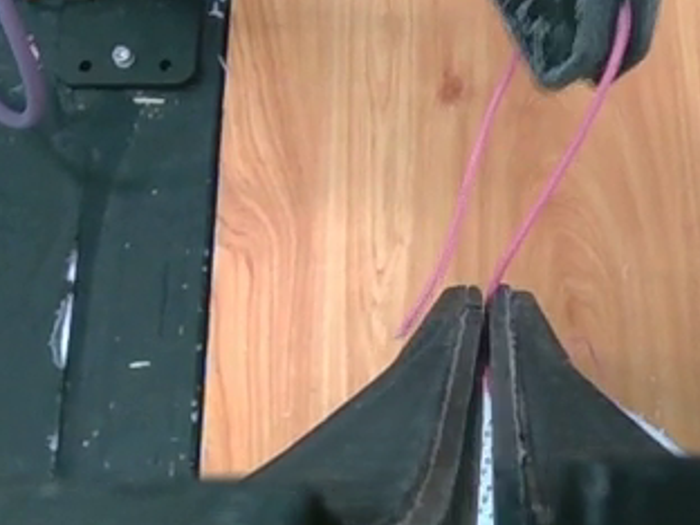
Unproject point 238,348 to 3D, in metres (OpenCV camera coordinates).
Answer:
(-0.050, 0.040, 0.468)

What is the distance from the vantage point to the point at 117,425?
18.28 inches

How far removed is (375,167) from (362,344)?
0.088 meters

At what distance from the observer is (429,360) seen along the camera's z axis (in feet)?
0.366

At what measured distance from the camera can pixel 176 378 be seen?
46.7 cm

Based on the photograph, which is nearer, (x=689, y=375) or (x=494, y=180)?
(x=689, y=375)

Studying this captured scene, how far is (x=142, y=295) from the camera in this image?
0.477 meters

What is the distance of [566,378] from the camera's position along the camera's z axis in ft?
0.339

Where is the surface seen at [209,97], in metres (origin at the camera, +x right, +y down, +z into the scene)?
(-0.069, -0.084, 0.498)

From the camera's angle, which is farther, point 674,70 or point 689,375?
point 674,70

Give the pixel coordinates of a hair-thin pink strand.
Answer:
(553, 182)

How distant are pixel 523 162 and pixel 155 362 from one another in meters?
0.200

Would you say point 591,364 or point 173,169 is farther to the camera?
point 173,169

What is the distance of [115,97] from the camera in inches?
19.71

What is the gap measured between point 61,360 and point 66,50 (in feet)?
0.510

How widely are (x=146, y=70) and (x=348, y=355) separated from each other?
0.177 meters

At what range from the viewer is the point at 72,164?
19.44 inches

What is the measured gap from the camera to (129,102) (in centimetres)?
50.0
